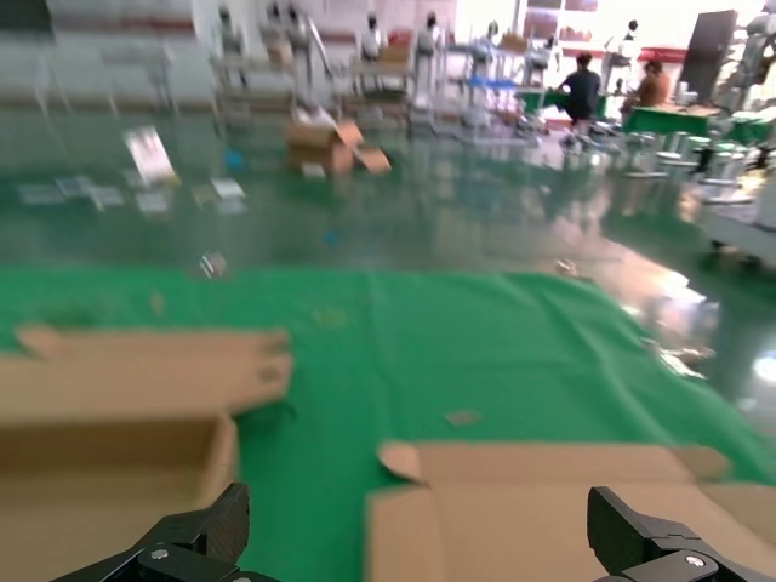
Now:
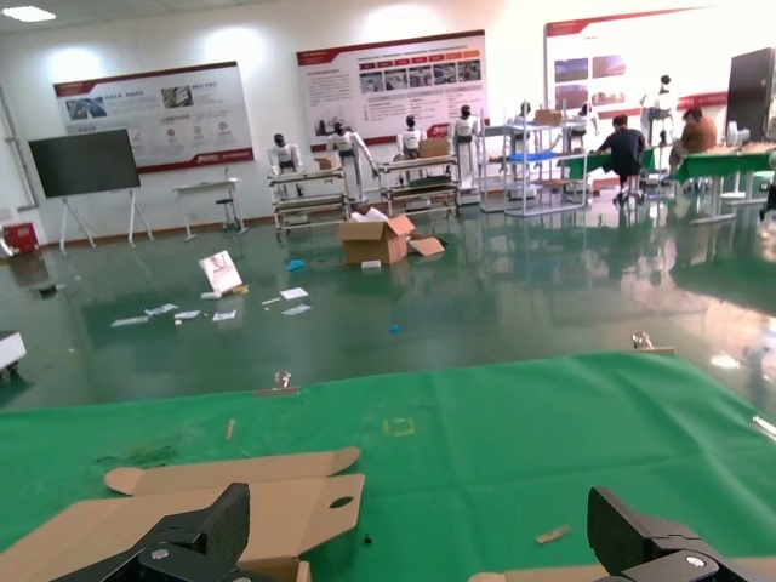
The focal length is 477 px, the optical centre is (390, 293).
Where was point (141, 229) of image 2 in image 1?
[55, 95]
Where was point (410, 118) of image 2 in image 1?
[372, 16]
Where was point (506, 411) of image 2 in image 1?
[434, 313]
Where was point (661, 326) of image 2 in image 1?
[583, 264]
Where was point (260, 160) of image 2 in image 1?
[201, 37]
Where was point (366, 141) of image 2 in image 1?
[322, 35]
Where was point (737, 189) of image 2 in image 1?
[674, 150]
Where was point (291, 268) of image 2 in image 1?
[228, 162]
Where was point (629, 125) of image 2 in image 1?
[590, 67]
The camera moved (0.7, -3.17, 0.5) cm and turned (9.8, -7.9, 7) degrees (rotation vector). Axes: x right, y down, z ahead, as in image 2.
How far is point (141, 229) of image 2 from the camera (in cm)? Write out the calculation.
Match in image 1: (55, 95)
Lens distortion: small
Corrected for the turn = (55, 95) rotated by (-9.8, 7.9, -7) degrees = (143, 229)
Parallax in x = 143 - 141 = 2 px, too small to triangulate
Depth by eye ≈ 622.6 cm
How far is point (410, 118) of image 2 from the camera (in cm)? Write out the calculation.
Match in image 1: (372, 16)
Lens distortion: small
Corrected for the turn = (372, 16) rotated by (-9.8, 7.9, -7) degrees = (410, 116)
Parallax in y = 116 - 118 = -2 px, too small to triangulate
Depth by eye ≈ 582.8 cm
